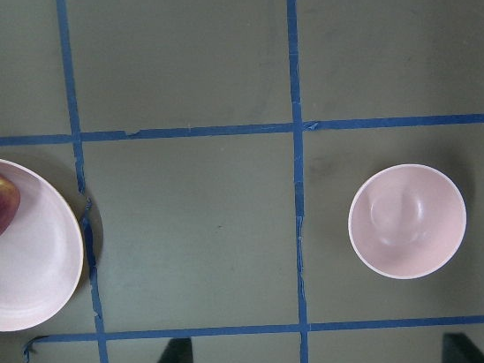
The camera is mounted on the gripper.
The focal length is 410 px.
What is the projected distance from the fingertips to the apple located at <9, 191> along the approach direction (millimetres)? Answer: About 259 mm.
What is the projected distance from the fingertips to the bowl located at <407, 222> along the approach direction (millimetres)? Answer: About 304 mm.
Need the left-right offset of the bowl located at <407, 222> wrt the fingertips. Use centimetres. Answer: Something like 12.4 cm right.
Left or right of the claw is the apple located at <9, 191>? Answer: Left for the apple located at <9, 191>.
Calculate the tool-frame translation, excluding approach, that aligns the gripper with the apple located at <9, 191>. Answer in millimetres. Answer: You'd move 296 mm left and 37 mm up.
